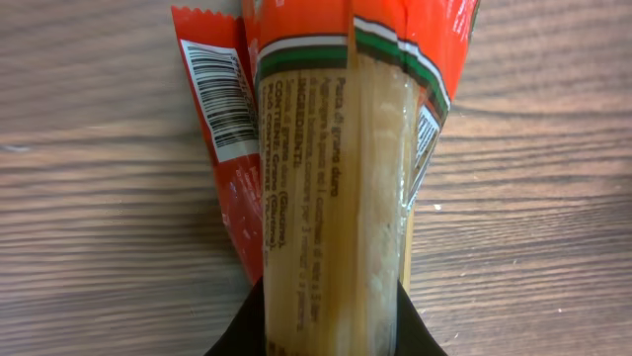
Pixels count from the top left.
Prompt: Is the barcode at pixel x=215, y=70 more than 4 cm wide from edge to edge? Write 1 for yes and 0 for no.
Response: 0

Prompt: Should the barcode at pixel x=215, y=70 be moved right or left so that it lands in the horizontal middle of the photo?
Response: right

